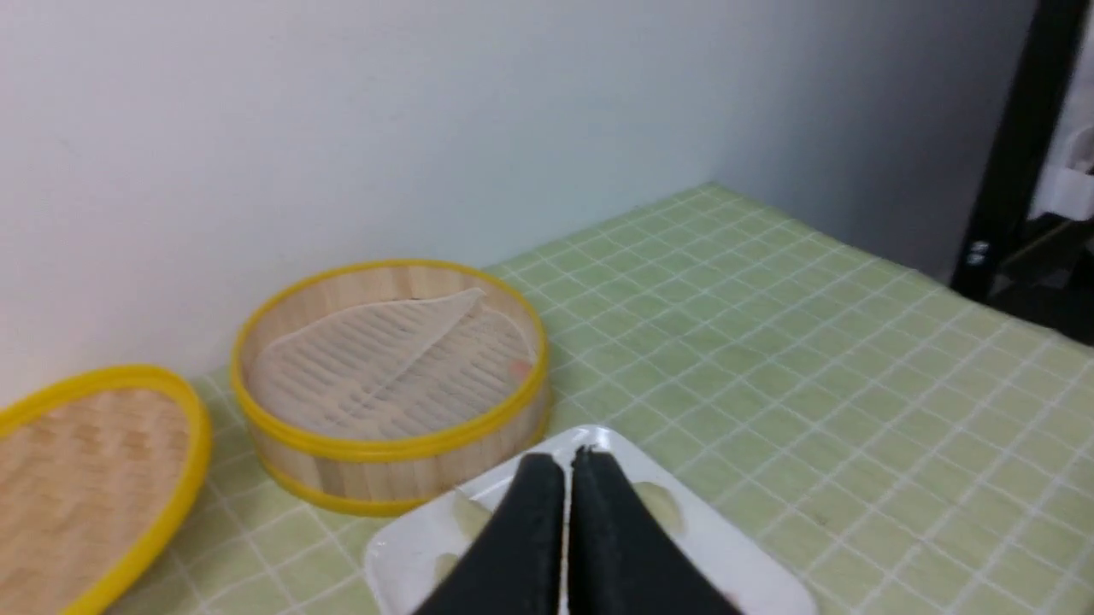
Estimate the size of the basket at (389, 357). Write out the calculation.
True span ≈ 24.7 cm
Opposite edges: (251, 433), (541, 327)
Apparent span = √((541 - 251)² + (433 - 327)²) = 309 px
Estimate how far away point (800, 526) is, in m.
0.58
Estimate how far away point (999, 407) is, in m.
0.69
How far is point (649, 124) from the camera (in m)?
0.94
